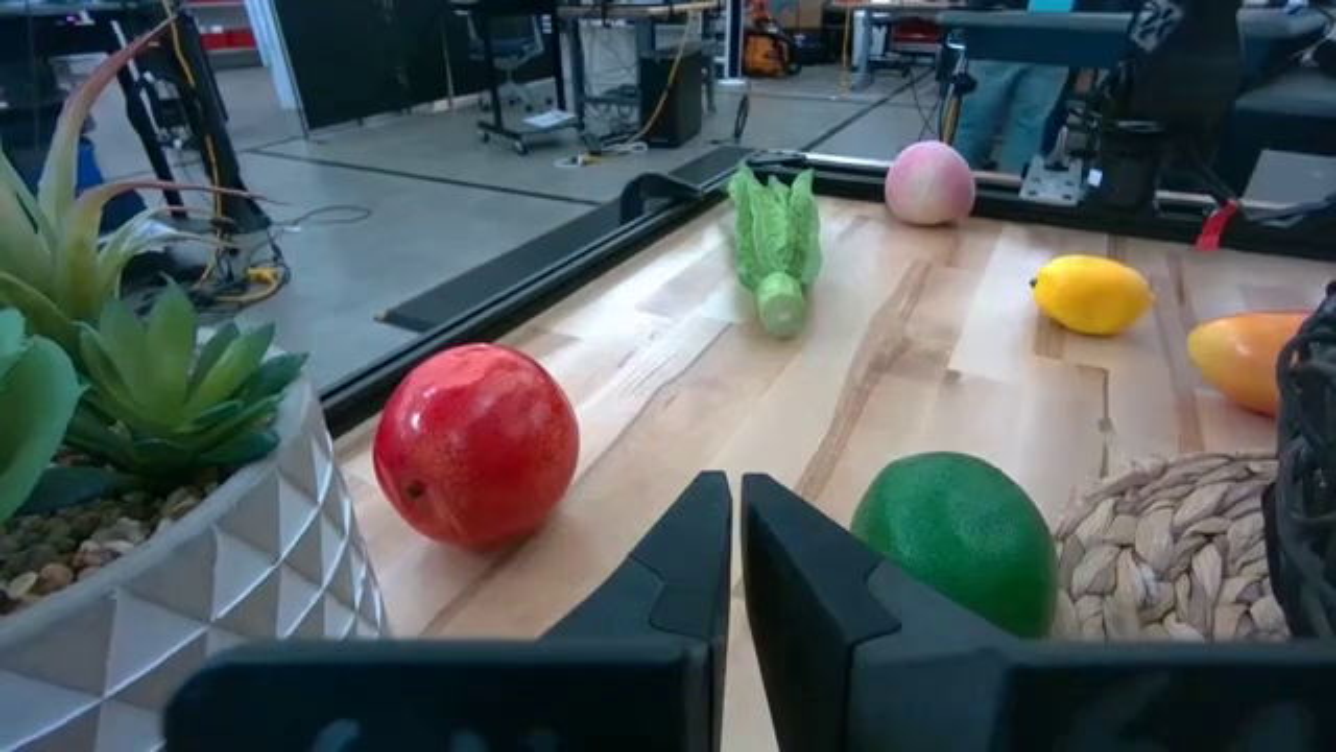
A vertical partition drawn in the image halfway between the red apple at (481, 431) and the green lime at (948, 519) splits the picture in two. Which part holds the green lime: right or left?
A: right B: left
Answer: A
Which of the two gets the larger horizontal pixel coordinate, the green lime or the red apple?
A: the green lime B: the red apple
Answer: A
